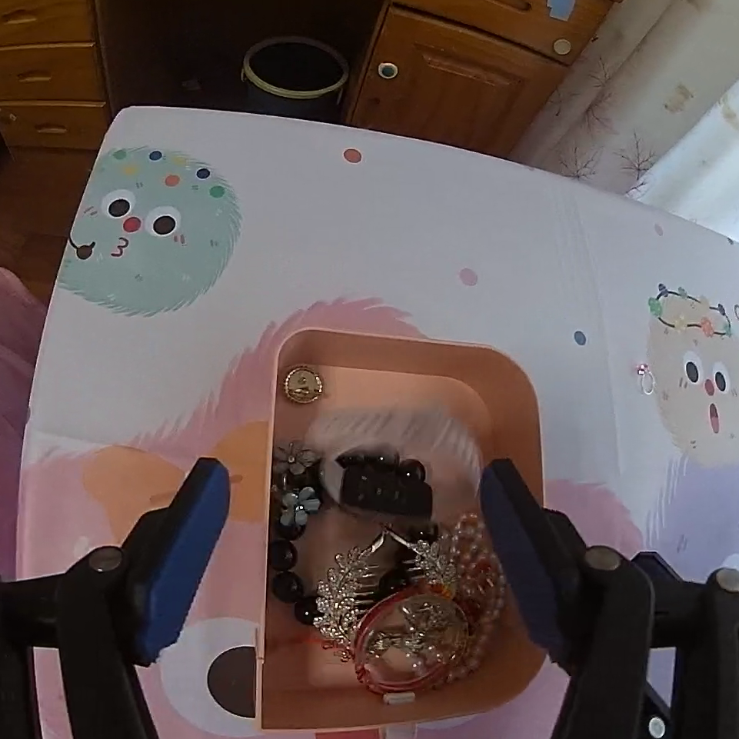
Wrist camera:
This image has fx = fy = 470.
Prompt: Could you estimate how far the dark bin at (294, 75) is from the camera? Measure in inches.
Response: 38.2 in.

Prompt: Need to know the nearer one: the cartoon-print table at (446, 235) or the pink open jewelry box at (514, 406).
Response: The pink open jewelry box.

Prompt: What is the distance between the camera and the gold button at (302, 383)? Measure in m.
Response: 0.239 m.

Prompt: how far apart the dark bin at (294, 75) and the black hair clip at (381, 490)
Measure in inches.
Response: 40.4 in.

